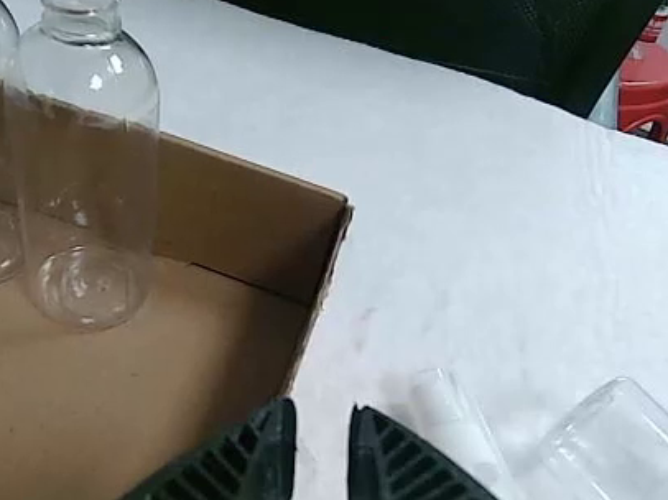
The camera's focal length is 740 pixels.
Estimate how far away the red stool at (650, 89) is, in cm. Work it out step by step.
Physical span ~ 16.3 cm
Edges: (641, 125), (662, 47)
Span in pixels = sqrt((662 - 641)**2 + (125 - 47)**2) = 81 px
Distance = focal length * physical span / span in pixels = 740 * 16.3 / 81 = 148.9 cm
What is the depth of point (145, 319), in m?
0.272
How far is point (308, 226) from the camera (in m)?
0.268
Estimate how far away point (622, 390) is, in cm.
29.5
